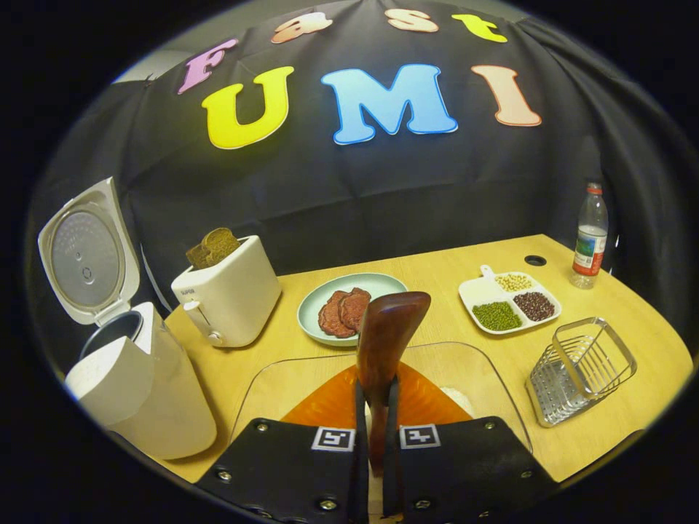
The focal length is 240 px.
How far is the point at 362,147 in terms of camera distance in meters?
0.557

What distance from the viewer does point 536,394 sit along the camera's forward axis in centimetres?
15.3

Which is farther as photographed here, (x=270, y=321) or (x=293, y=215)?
(x=293, y=215)

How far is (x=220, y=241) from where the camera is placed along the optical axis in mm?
402

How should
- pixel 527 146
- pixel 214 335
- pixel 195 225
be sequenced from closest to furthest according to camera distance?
pixel 214 335 < pixel 527 146 < pixel 195 225

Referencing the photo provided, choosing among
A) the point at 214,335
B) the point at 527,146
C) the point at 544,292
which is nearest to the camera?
the point at 544,292

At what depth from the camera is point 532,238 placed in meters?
0.536

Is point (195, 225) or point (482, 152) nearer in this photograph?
point (482, 152)

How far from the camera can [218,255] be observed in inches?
15.22

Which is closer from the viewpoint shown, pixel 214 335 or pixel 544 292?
pixel 544 292

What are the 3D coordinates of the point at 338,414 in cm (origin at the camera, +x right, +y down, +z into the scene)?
(-0.7, 7.5, 8.2)

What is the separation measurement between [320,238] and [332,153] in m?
0.278

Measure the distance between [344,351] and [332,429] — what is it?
296mm

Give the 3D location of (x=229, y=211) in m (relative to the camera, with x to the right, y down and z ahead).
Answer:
(-0.390, -0.184, 0.669)

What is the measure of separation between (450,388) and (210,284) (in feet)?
1.253

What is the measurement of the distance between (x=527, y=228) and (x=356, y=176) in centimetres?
56.6

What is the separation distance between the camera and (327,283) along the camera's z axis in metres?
0.516

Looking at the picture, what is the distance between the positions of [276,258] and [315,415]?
0.688 metres

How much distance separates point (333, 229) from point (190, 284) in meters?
0.435

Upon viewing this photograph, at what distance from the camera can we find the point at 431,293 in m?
0.429

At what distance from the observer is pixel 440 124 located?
49.7cm

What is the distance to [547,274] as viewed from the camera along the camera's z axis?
36.2 cm

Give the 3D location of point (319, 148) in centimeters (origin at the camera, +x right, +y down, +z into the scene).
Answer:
(-9.1, -35.4, 57.0)
